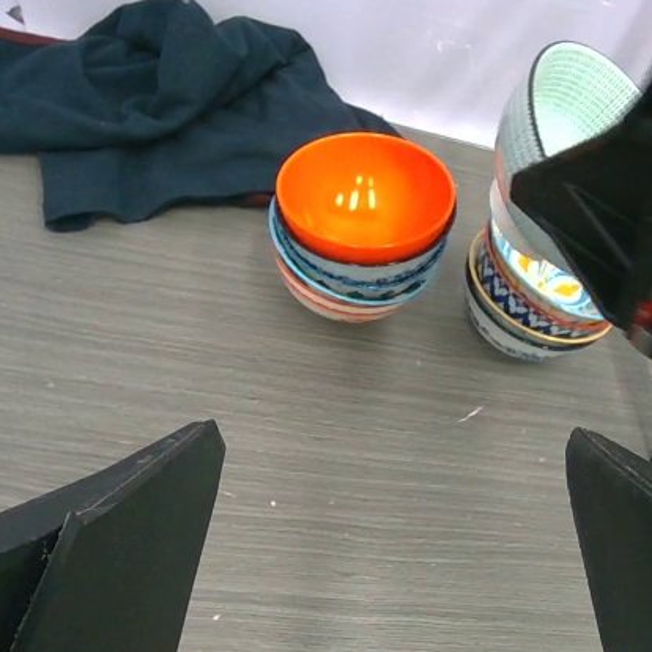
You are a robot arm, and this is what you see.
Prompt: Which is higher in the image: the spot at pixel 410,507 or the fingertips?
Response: The fingertips are higher in the image.

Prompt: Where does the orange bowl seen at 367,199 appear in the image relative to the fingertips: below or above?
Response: The orange bowl seen at 367,199 appears above the fingertips in the image.

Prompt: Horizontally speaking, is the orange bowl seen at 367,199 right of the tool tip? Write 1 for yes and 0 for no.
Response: 0

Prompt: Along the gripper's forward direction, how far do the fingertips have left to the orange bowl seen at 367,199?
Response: About 27.0 centimeters, forward only.

